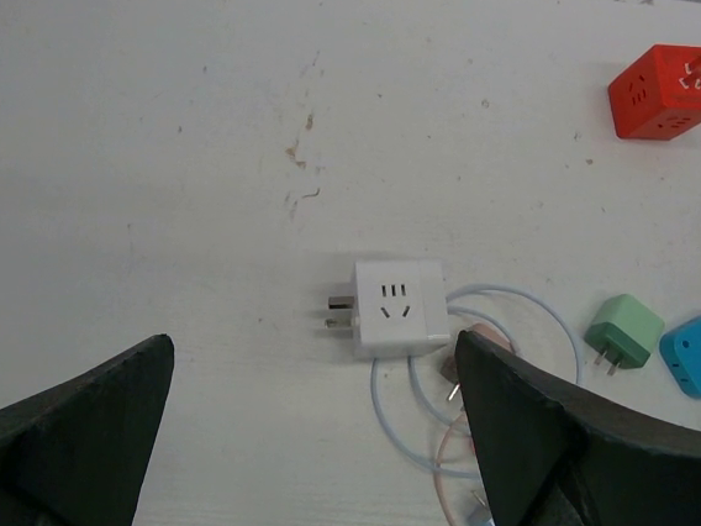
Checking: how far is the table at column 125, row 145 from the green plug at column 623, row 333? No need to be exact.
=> About 42 centimetres.
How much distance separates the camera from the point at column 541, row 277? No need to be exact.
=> About 40 centimetres.
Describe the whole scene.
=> Several plugs and socket adapters in white, red, green and blue lie on a pale, marked surface, mostly toward the right. Pale blue and pinkish cables curl around near the white adapter. Two dark gripper fingers reach in from the lower left and lower right.
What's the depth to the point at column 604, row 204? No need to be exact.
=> About 43 centimetres.
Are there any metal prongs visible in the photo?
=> Yes, metal prongs can be seen sticking out of some of the plugs.
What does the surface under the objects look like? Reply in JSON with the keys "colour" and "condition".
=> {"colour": "off-white", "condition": "scuffed, with small dark specks and brownish marks"}
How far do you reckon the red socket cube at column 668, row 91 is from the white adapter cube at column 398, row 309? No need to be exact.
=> About 30 centimetres.
